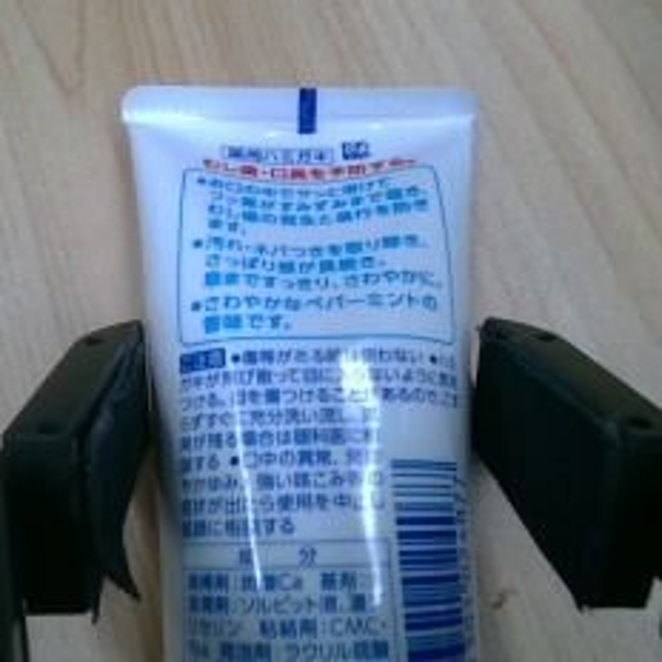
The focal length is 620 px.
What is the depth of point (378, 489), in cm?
7.9
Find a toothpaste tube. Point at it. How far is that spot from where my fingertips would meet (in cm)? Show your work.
Where the fingertips would meet: at (310, 355), depth ≈ 11.2 cm
Toothpaste tube: at (306, 392), depth ≈ 8.3 cm
Forward = object depth - fingertip depth = 8.3 - 11.2 = -2.9 cm
Right of the fingertips ≈ -0.3 cm
Down from the fingertips ≈ 0.3 cm
Total distance = √(forward² + right² + down²) = √((-2.9)² + (-0.3)² + 0.3²) = 2.9 cm
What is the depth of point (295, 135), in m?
0.108
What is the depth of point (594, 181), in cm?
11.5
